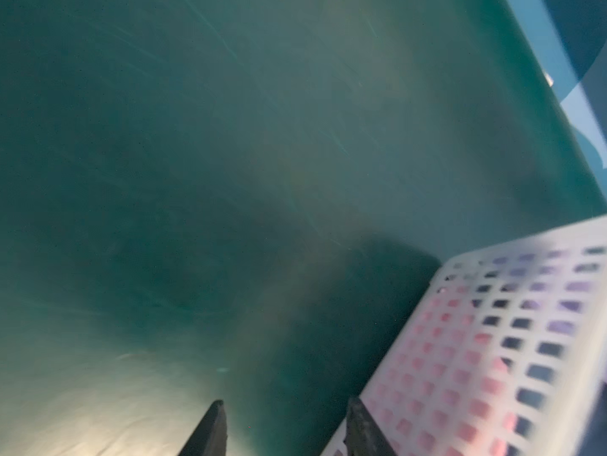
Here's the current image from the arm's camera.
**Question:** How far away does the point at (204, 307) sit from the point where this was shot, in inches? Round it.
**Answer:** Around 5 in

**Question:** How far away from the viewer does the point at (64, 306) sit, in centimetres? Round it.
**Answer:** Around 11 cm

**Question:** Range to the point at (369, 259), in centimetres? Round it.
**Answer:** Around 18 cm

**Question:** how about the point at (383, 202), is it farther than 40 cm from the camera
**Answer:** No

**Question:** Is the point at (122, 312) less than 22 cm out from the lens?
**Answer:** Yes

